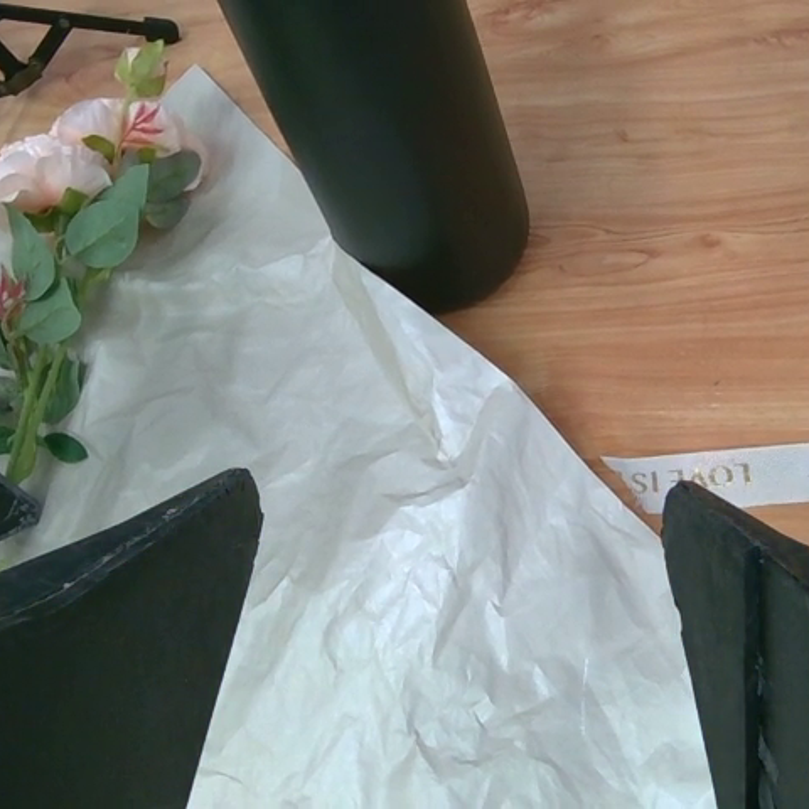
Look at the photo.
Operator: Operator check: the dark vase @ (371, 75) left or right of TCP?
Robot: left
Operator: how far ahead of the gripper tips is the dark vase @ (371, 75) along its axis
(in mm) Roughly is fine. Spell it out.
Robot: one hundred sixty-seven millimetres
